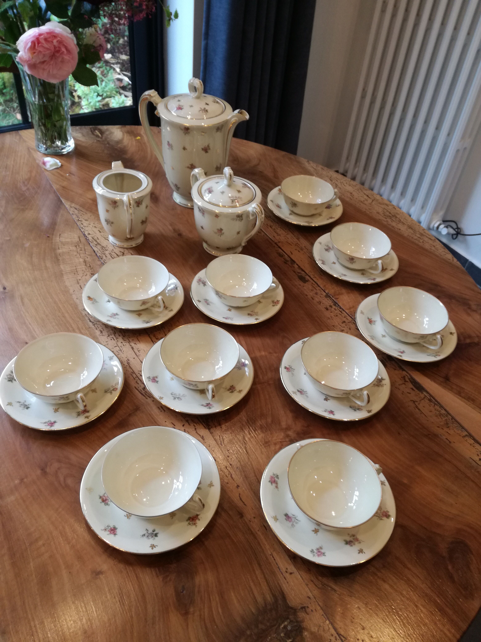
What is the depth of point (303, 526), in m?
0.548
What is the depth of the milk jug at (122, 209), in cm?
84.2
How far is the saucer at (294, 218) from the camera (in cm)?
96.9
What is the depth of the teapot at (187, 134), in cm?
90.9
